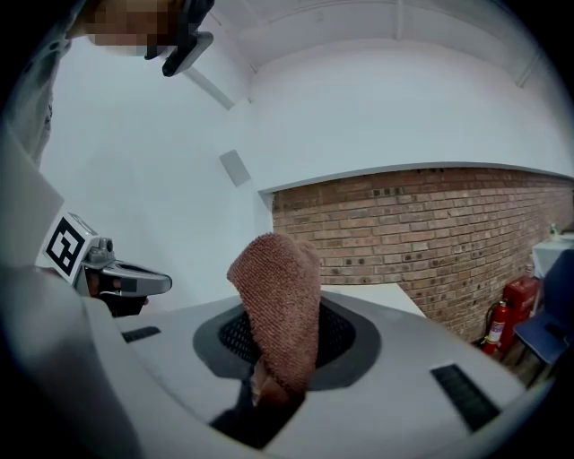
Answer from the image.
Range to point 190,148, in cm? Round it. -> Somewhere near 66 cm.
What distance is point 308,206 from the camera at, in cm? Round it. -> About 95 cm.
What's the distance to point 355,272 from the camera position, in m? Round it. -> 0.78 m, roughly.
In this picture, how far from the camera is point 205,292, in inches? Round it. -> The depth is 25 in.
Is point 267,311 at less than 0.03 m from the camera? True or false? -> False.
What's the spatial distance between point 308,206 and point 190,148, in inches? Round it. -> ~34 in
